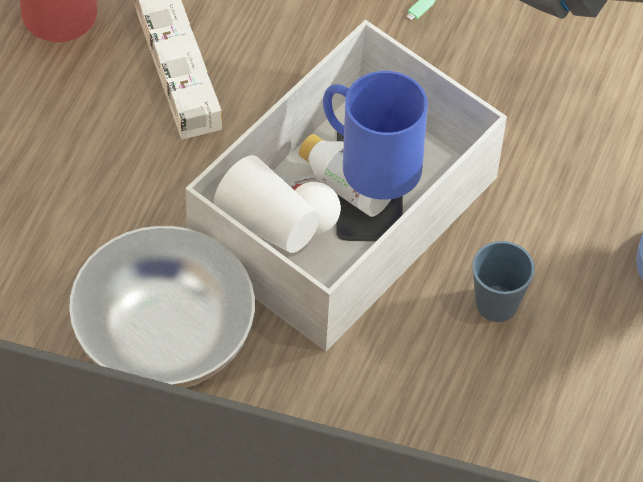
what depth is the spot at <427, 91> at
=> The spot at <427, 91> sits 8.8ft from the camera.
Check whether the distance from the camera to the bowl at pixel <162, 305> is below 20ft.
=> yes
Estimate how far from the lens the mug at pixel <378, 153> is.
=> The distance from the camera to the mug at pixel <378, 153> is 8.3ft.
